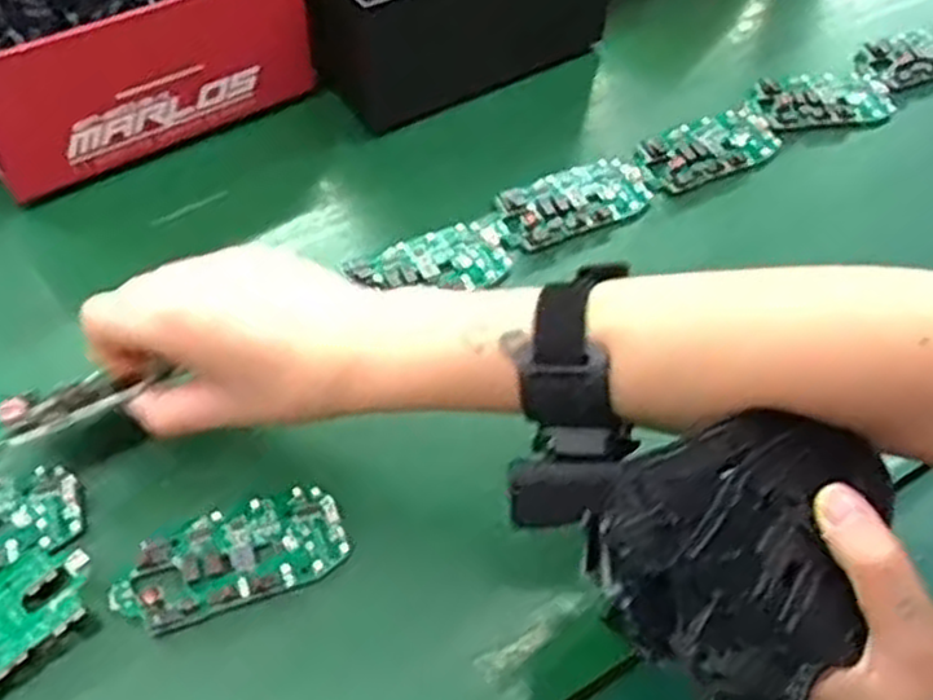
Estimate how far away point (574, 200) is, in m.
0.548
